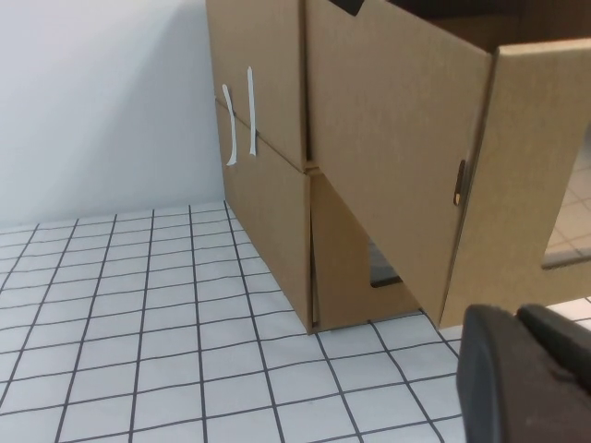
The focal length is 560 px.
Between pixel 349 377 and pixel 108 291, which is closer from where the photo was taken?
pixel 349 377

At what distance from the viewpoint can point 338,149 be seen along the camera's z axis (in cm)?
34.4

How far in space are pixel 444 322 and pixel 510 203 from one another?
62 millimetres

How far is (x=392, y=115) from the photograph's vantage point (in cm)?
26.1

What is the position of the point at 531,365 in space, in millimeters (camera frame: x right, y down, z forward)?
(39, 22, 91)

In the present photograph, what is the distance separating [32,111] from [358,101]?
498mm

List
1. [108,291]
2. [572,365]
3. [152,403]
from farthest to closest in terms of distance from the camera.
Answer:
[108,291], [152,403], [572,365]

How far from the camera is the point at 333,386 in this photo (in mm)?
403

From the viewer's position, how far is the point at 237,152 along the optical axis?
0.612 m

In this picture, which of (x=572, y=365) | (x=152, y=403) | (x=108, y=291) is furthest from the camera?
(x=108, y=291)

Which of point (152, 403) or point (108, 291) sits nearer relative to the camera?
point (152, 403)

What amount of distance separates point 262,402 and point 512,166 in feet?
0.832

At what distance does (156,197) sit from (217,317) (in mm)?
290

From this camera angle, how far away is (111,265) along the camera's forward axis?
1.960 feet

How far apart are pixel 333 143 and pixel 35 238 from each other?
465 mm

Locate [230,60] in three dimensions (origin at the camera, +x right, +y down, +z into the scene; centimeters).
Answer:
(-6.0, -17.1, 56.8)

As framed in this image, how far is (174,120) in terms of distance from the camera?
69.5cm

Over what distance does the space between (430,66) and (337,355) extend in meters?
0.270

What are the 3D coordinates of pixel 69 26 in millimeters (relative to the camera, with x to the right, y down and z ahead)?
(-244, -225, 626)

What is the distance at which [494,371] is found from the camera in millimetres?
90

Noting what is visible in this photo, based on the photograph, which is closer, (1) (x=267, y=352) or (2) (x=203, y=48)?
(1) (x=267, y=352)

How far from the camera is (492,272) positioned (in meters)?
0.239

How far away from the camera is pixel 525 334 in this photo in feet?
0.332
